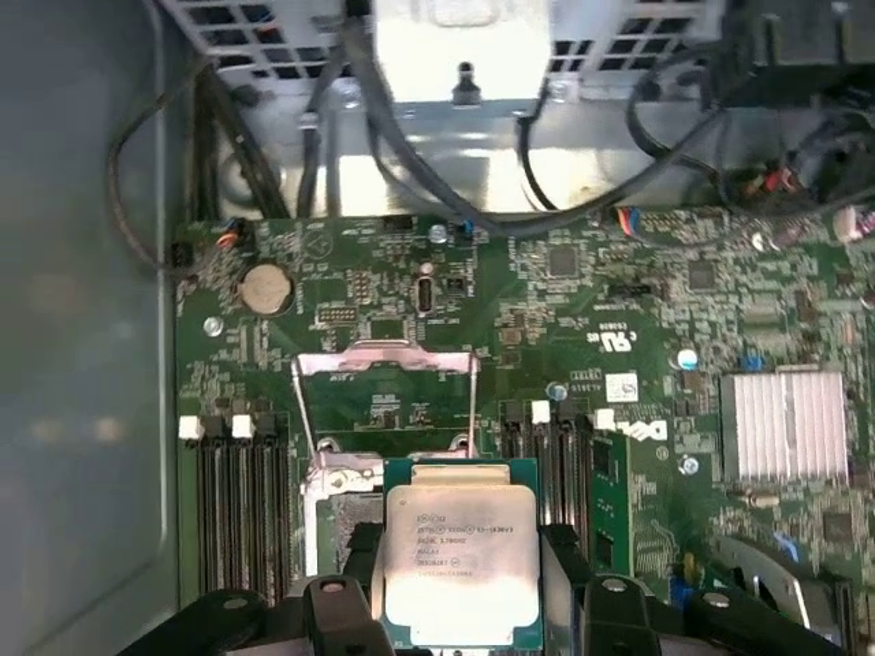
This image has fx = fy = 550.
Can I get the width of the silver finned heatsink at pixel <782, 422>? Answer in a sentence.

The silver finned heatsink at pixel <782, 422> measures 4.9 cm across.

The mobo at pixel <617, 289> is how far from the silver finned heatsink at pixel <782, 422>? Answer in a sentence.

As the crow flies, the silver finned heatsink at pixel <782, 422> to the mobo at pixel <617, 289> is 8.4 cm.

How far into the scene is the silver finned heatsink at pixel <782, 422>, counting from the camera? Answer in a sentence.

The camera sees the silver finned heatsink at pixel <782, 422> at a depth of 21.4 cm.

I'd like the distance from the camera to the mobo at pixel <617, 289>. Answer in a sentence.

In camera coordinates, the mobo at pixel <617, 289> has a depth of 22.1 cm.

